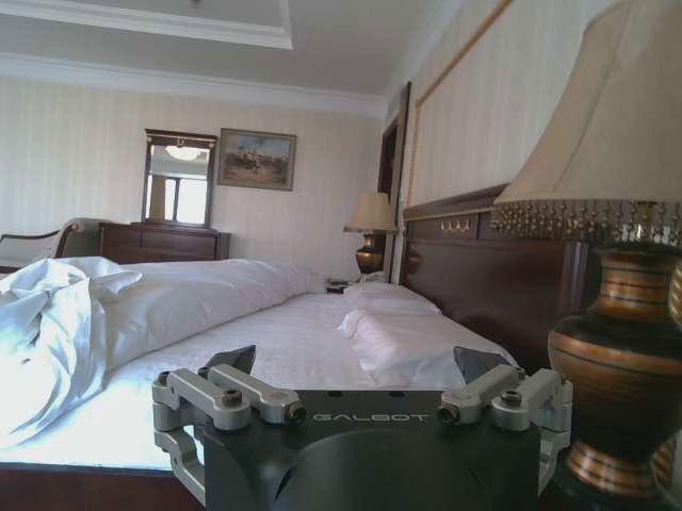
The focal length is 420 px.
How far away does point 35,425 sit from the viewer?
2.765 ft

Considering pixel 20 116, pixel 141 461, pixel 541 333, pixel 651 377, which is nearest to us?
pixel 651 377

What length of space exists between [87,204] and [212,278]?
3379 mm

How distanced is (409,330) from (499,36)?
49.78 inches

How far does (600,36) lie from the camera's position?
558 mm

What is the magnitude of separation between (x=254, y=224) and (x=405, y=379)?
3.548 m

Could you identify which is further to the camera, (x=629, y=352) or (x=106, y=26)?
(x=106, y=26)

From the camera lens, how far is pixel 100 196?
4.267 metres

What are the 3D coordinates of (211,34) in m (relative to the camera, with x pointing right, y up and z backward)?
(-1.005, 1.802, -3.326)

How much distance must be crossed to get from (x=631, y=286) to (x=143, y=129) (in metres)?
4.600

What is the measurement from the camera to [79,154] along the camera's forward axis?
4223mm

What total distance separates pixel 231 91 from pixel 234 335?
3.551 meters

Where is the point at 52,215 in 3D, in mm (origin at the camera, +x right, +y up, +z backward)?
(-2913, 443, -4243)

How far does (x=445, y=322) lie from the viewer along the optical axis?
4.933ft

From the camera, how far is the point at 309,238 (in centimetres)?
445.1

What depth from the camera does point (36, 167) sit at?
419.8 cm

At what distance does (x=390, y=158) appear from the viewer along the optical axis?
13.911 ft

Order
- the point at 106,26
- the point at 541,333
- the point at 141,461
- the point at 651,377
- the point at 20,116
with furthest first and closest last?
1. the point at 20,116
2. the point at 106,26
3. the point at 541,333
4. the point at 141,461
5. the point at 651,377

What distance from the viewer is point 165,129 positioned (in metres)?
4.271

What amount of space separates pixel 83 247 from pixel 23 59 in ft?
6.752

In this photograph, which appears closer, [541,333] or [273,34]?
[541,333]

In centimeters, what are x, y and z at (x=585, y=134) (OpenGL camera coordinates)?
(31.1, 15.5, -51.8)

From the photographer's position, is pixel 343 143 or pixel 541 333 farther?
pixel 343 143
